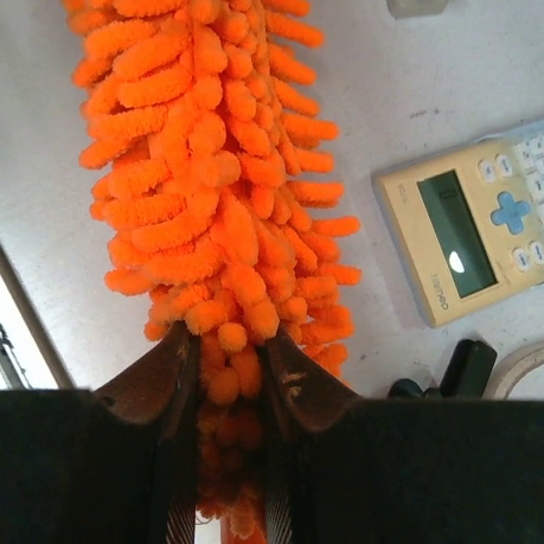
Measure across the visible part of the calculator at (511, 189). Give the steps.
Physical size ≈ 7.8 cm
Opposite edges: (493, 134), (543, 280)
Size in pixels = √((543 − 493)² + (280 − 134)²) = 154 px
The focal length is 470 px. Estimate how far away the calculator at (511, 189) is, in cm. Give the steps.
Depth = focal length × physical size ÷ size in pixels = 470 × 7.8 ÷ 154 = 23.8 cm
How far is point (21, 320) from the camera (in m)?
0.206
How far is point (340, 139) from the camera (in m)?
0.237
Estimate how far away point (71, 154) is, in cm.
21.6
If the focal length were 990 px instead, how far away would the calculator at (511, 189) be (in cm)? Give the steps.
Depth = focal length × physical size ÷ size in pixels = 990 × 7.8 ÷ 154 = 50.1 cm
